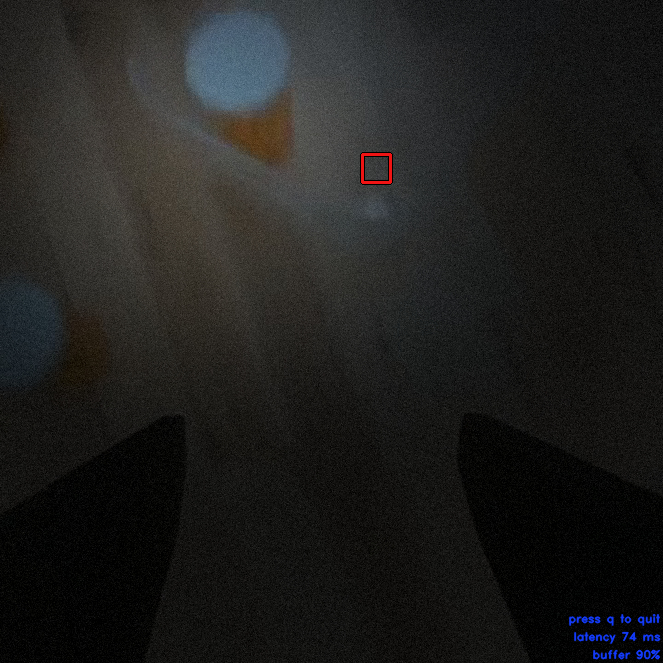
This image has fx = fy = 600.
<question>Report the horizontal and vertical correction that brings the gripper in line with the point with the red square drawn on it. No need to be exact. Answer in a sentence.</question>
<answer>That's 5 cm to the right and 3 cm up.</answer>
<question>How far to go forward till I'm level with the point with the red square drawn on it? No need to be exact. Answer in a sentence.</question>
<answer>The point with the red square drawn on it: 23 cm.</answer>
